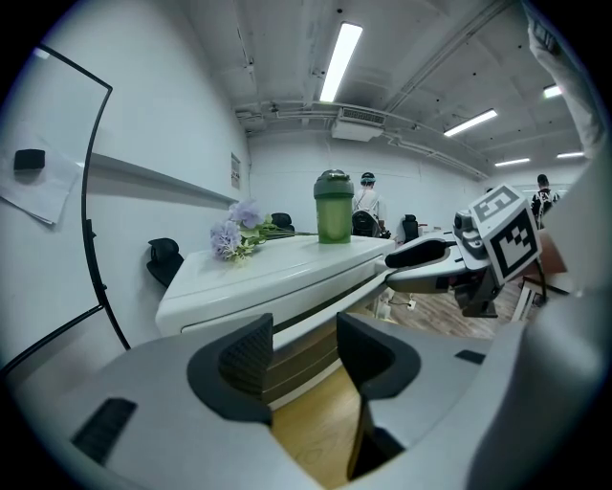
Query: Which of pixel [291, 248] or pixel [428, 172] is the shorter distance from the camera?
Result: pixel [291, 248]
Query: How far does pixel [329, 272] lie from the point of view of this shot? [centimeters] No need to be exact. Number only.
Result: 18
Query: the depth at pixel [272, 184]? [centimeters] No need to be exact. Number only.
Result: 289
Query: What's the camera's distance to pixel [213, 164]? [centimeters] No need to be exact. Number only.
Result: 143
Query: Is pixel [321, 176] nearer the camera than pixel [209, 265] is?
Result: no
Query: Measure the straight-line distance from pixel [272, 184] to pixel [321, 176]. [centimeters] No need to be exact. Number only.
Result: 293
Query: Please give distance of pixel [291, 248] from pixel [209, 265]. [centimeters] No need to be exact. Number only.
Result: 14
